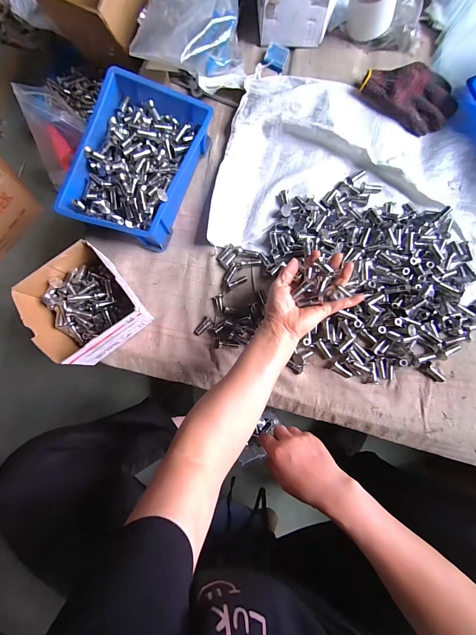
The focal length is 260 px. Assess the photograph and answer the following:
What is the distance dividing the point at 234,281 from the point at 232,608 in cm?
38.0

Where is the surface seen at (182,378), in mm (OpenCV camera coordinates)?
(-94, 104, 448)

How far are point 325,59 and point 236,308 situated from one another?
55.2 cm

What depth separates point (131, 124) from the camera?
0.431 meters

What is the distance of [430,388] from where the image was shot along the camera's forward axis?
16.33 inches

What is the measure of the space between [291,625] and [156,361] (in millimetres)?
343

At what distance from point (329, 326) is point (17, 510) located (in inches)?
18.20

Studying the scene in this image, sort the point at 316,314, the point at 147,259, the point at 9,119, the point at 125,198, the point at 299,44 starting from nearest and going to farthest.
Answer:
1. the point at 316,314
2. the point at 125,198
3. the point at 147,259
4. the point at 299,44
5. the point at 9,119

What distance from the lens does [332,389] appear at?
422mm

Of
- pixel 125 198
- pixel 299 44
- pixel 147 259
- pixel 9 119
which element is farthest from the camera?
pixel 9 119

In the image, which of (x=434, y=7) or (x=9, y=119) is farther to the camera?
(x=9, y=119)

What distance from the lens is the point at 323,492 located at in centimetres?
30.7

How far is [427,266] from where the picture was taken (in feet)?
1.396

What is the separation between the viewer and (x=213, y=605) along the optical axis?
17.5 centimetres

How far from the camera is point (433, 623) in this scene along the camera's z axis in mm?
249

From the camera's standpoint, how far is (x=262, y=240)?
1.553 feet

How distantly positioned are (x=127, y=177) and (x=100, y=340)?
0.846 ft

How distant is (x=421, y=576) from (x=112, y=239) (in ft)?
2.029

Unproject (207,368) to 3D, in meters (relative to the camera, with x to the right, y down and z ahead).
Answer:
(-0.050, 0.084, 0.435)

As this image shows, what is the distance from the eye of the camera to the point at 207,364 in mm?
435

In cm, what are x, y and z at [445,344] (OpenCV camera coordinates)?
(32.8, 4.3, 41.7)

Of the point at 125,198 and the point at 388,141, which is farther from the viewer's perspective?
the point at 388,141
